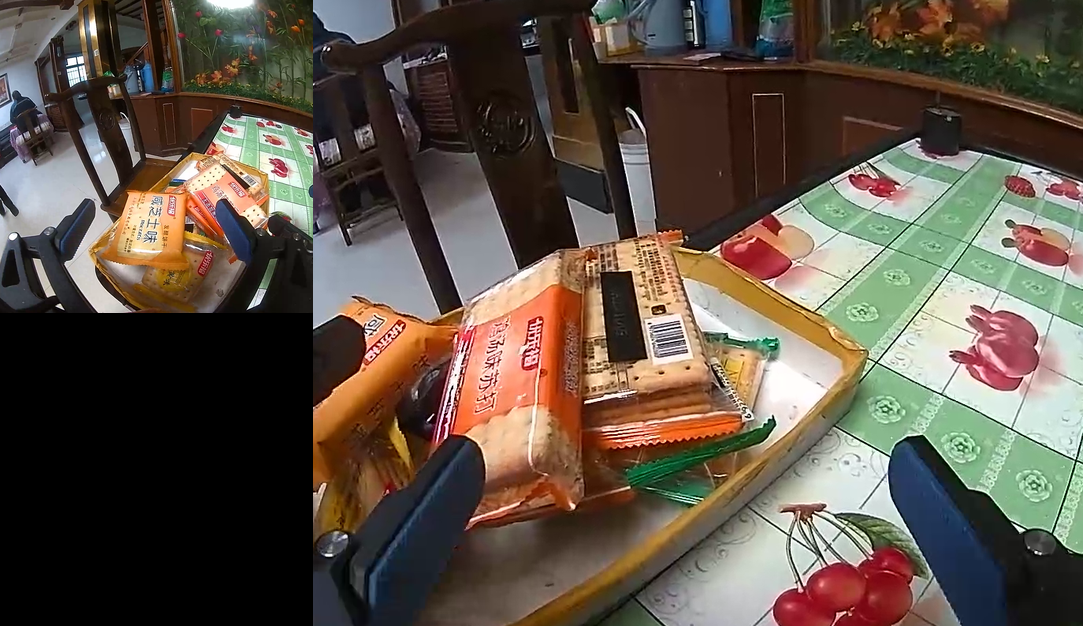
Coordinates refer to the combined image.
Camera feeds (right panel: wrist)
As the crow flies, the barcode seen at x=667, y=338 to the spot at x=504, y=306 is 68 mm.
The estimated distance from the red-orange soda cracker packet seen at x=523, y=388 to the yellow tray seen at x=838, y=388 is 135 mm.
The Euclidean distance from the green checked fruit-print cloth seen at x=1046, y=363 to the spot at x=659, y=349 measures 254 mm.
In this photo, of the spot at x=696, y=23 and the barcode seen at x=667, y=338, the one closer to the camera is the barcode seen at x=667, y=338.
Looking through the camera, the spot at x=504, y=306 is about 185 mm away.
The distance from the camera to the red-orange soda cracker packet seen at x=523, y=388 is 145 mm.
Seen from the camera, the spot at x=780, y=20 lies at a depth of 1278 mm.
